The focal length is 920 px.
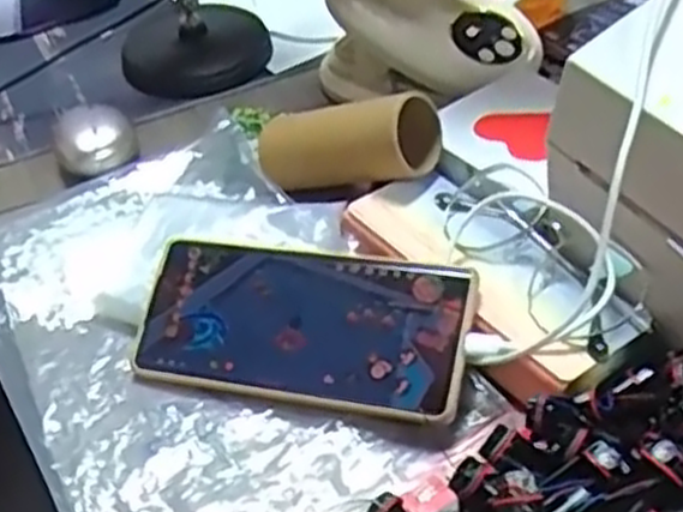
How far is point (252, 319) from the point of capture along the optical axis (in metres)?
0.446

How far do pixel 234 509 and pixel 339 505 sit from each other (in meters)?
0.046

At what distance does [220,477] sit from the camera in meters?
0.406

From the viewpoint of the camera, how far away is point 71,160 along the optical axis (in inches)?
22.97

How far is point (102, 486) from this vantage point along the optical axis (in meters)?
0.405

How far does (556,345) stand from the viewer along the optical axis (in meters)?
0.404

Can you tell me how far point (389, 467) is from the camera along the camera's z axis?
15.81 inches

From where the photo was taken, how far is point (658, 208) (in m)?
0.378

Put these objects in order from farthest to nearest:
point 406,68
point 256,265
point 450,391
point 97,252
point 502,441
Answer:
1. point 406,68
2. point 97,252
3. point 256,265
4. point 450,391
5. point 502,441

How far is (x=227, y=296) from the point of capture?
456 millimetres

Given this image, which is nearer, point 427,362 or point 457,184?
point 427,362

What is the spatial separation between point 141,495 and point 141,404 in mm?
53

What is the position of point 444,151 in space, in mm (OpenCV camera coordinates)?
(56, -56, 508)

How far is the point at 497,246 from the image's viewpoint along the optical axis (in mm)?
452

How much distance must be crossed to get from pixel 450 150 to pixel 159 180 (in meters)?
0.181

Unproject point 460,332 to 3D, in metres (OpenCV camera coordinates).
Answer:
(0.054, 0.035, 0.416)

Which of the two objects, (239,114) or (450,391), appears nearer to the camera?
(450,391)

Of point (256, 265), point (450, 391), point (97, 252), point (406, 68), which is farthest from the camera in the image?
point (406, 68)

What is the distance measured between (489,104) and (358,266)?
144 millimetres

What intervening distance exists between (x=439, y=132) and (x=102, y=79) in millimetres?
292

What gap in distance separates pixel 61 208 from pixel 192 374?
6.81 inches

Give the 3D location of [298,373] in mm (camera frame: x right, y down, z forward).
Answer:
(-20, 56, 431)

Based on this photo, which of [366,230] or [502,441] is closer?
[502,441]
